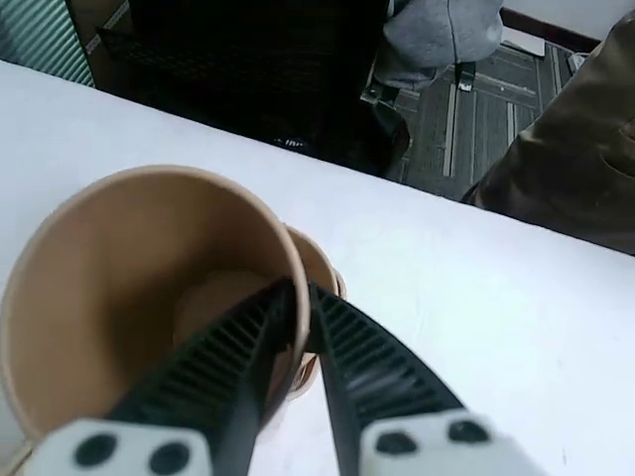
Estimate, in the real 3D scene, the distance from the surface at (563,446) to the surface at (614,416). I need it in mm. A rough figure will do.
64mm.
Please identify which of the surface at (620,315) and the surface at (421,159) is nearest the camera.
The surface at (620,315).
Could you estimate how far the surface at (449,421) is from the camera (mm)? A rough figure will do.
80mm.
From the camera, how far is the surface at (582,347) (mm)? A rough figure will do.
425mm.
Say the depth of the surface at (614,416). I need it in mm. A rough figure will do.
394mm.
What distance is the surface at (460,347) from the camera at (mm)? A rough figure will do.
399mm.
